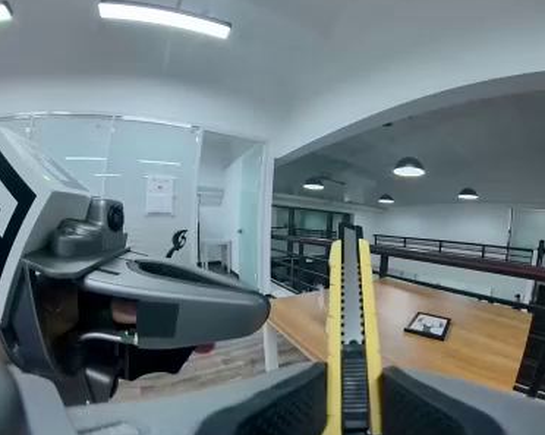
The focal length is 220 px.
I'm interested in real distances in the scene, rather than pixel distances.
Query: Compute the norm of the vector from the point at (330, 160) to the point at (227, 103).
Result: I'd say 3.66 m.
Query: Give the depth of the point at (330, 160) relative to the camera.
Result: About 6.11 m.
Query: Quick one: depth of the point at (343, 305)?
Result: It's about 0.12 m away.
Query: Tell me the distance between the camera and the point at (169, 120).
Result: Maybe 2.94 m.
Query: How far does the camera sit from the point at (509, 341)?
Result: I'd say 0.39 m.
